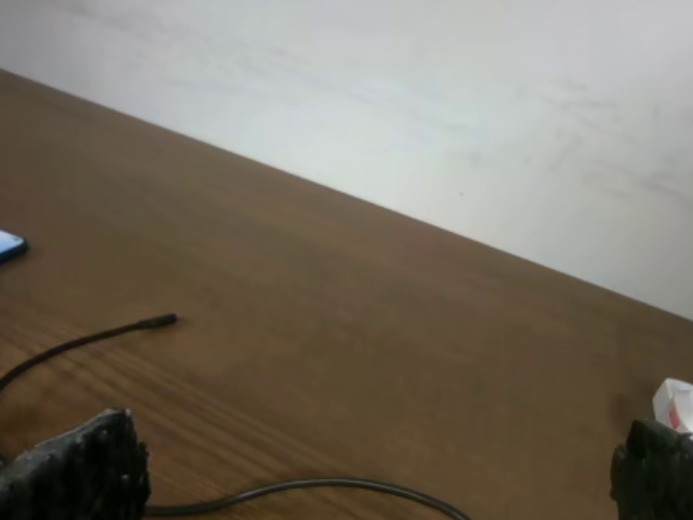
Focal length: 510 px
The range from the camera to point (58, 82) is 0.781 meters.
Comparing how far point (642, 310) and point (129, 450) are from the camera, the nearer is point (129, 450).
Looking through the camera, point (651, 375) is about 0.451 meters away.
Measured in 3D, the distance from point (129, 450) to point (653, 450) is 0.093 meters.
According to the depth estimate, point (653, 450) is 0.082 meters from the camera.
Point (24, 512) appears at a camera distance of 0.070 meters.
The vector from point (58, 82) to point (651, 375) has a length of 0.867 meters.
